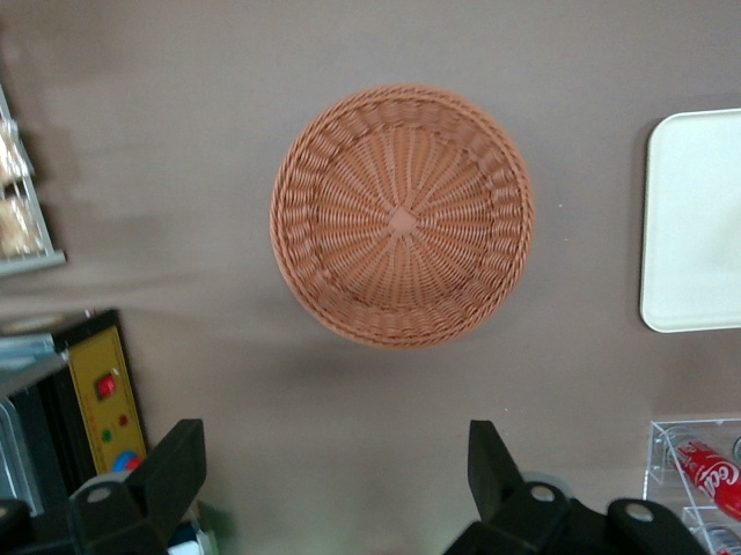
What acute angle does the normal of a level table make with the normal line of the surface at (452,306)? roughly 53°
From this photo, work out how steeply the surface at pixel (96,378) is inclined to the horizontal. roughly 90°
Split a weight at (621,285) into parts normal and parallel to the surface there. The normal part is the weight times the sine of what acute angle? roughly 90°
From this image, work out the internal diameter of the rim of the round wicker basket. roughly 27.4 cm
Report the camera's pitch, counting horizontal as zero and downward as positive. roughly 79°
